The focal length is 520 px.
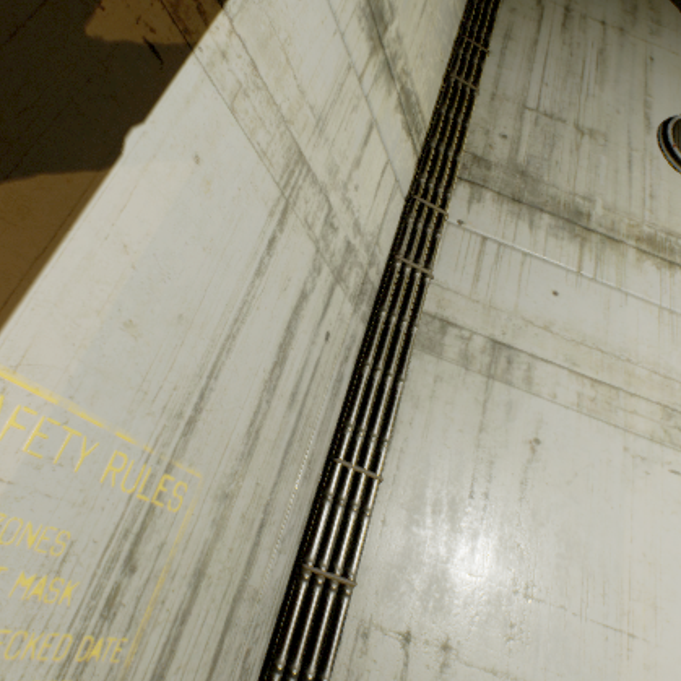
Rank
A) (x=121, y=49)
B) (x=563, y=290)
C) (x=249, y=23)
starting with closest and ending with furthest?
(x=121, y=49), (x=249, y=23), (x=563, y=290)

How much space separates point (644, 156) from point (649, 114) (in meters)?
0.60

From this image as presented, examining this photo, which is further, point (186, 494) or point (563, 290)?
point (563, 290)

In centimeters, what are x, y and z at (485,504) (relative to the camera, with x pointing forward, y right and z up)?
(331, 87, -97)

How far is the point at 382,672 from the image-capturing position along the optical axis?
2900 millimetres

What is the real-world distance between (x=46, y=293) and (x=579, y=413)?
3.37 meters

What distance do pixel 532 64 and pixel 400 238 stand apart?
268 cm

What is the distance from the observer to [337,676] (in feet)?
9.33

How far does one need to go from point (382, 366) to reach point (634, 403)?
6.14 feet

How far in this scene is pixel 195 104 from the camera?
1843 millimetres

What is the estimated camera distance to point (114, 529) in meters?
1.79

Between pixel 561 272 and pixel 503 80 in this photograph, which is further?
pixel 503 80

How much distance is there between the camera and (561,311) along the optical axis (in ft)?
12.9

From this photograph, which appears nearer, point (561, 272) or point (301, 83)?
point (301, 83)

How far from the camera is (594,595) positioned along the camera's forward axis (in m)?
3.29

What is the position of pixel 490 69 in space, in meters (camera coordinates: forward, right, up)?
(4.68, 1.41, 2.57)

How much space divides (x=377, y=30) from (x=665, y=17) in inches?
180

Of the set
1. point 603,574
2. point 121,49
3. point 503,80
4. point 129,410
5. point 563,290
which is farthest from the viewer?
point 503,80

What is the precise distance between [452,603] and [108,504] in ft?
6.96

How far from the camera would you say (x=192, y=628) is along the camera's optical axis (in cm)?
222

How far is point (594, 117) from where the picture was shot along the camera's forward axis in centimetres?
477

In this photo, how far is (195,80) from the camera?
5.99 feet

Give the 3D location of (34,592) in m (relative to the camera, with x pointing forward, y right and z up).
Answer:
(1.56, -0.88, -0.71)
